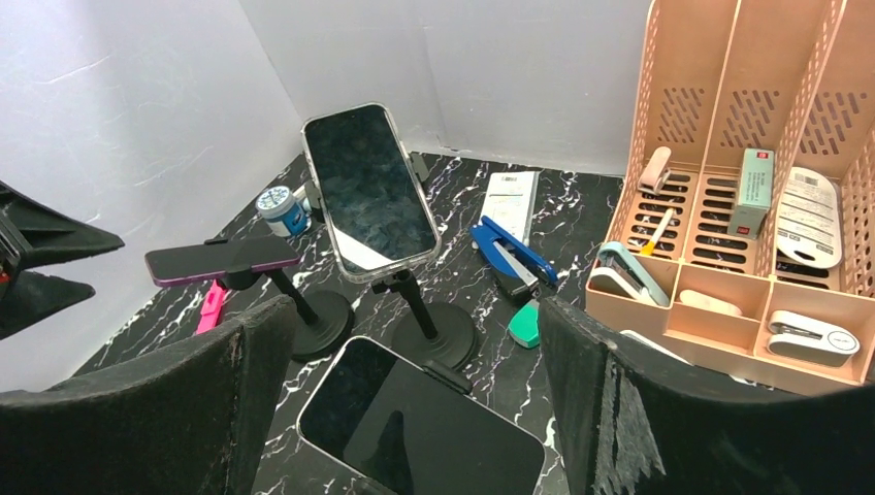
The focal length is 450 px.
Between the phone seen at [384, 234] and the pink marker seen at [211, 309], the one that lies farther from the camera is the pink marker.
A gripper closing on the blue stapler seen at [512, 260] needs an opening of about 0.055 m.
Between the phone seen at [384, 234] and the pink marker seen at [211, 309], the distance is 0.513 m.
To grasp the phone seen at [384, 234], the gripper must open about 0.074 m.
